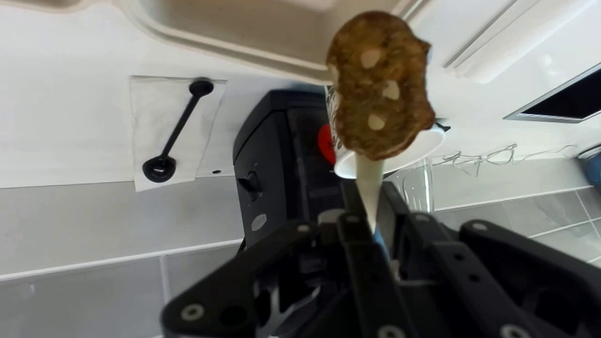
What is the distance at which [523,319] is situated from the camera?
7.2cm

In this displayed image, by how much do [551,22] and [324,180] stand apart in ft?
0.876

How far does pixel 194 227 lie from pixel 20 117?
25.1 centimetres

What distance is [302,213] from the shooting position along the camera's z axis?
0.311 meters

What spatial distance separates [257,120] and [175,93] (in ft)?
0.282

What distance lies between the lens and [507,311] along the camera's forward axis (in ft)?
0.242

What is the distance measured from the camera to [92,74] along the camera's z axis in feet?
0.887

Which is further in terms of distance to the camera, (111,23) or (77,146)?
(77,146)

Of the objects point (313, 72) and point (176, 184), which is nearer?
point (313, 72)

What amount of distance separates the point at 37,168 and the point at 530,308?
0.464 meters

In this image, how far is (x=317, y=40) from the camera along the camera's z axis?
0.801ft

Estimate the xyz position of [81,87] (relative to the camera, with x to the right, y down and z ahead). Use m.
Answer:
(-0.180, -0.067, 0.281)

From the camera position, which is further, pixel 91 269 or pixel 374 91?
pixel 91 269

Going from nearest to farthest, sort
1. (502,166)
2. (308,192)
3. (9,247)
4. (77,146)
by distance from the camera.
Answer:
(308,192)
(77,146)
(9,247)
(502,166)

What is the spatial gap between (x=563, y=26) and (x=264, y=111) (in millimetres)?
331

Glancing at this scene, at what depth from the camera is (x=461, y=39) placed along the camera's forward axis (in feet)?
1.138

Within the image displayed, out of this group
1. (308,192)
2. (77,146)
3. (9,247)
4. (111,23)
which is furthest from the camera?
(9,247)

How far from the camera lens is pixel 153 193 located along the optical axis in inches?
19.02

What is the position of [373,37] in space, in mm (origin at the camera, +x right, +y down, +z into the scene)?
(27, -50, 130)

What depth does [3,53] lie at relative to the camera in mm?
233

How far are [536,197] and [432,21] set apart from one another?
90.2cm

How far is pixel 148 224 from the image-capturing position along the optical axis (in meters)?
0.466

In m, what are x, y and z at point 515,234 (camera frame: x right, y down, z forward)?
(0.071, 0.022, 0.116)
